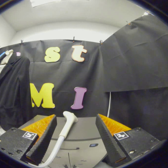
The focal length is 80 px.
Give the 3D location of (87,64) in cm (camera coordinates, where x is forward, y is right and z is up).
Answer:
(98.0, 4.8, 28.8)

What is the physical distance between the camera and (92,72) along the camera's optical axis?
99.9 cm

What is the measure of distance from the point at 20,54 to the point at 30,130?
1.226 meters

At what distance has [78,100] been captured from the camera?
943 millimetres

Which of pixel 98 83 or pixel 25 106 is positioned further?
pixel 98 83

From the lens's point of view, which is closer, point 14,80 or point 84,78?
point 14,80

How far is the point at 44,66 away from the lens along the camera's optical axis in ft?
2.769

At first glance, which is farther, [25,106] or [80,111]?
[80,111]

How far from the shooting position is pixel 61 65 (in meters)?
0.898

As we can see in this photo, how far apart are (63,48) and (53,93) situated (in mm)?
676

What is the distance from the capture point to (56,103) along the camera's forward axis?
86.1 cm

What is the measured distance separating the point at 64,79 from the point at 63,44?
56.8 centimetres

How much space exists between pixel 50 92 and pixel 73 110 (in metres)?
0.377

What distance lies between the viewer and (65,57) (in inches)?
36.20

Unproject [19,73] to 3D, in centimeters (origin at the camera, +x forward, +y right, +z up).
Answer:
(38.2, -41.3, 8.1)

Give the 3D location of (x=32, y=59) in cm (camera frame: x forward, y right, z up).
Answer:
(81.6, -66.1, 37.4)

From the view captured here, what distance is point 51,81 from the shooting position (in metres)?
0.856

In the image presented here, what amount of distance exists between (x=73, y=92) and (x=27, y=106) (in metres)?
0.571

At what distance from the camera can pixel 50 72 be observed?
0.861m

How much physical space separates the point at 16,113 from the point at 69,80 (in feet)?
2.321

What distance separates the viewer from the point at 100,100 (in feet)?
3.189
